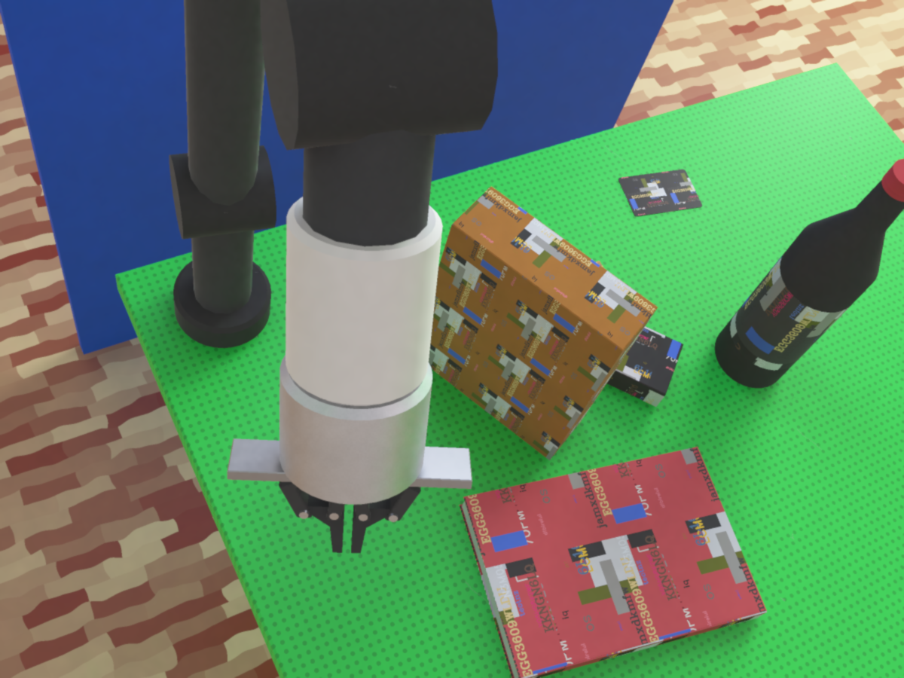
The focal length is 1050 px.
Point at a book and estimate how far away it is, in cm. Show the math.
Pixel: (608, 562)
Edges: (588, 470), (638, 650)
Apparent span = √((638 - 588)² + (650 - 470)²) = 187 px
Physical span ≈ 16.4 cm
Depth = focal length · physical span / apparent span = 1050 · 16.4 / 187 = 92.1 cm
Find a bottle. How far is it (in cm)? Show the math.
Pixel: (810, 287)
Edges: (792, 244), (852, 303)
Apparent span = √((852 - 792)² + (303 - 244)²) = 84 px
Physical span ≈ 7.4 cm
Depth = focal length · physical span / apparent span = 1050 · 7.4 / 84 = 92.5 cm
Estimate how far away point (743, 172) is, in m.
1.217
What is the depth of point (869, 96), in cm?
231.0
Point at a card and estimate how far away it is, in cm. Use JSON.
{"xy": [660, 192], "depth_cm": 117.7}
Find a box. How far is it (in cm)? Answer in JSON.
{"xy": [528, 322], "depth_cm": 85.8}
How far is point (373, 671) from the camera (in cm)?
86.1
